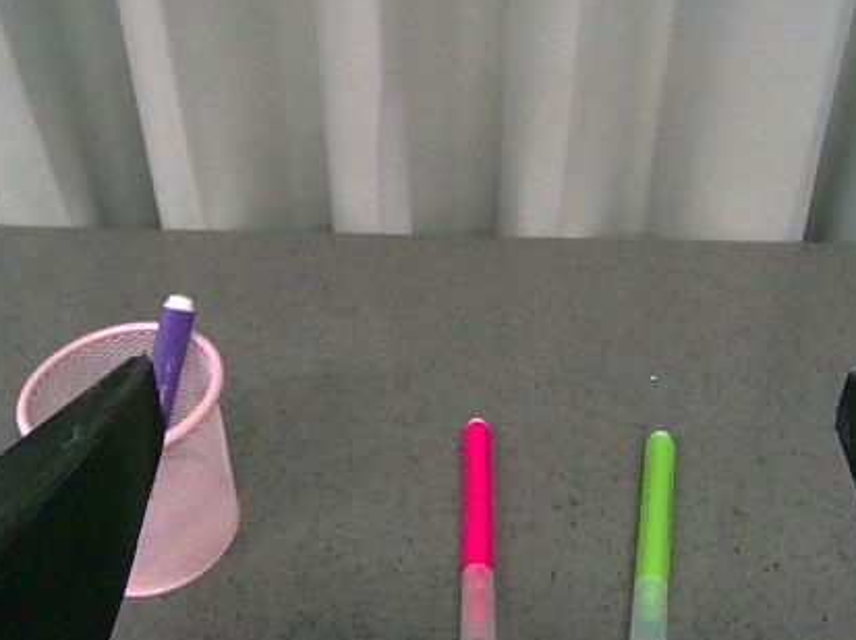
In the camera view, does sliding the purple pen at 177,315 toward the pink pen at 475,568 mean moving it left or right?
Right.
Listing the pink pen at 475,568 and the pink cup at 191,522 by position from left to right, someone accidentally reversed the order. Which ended up first, the pink pen at 475,568 or the pink cup at 191,522?
The pink pen.
If the purple pen at 177,315 gets towed away from the middle of the image, which side goes first, right or left?
Left.
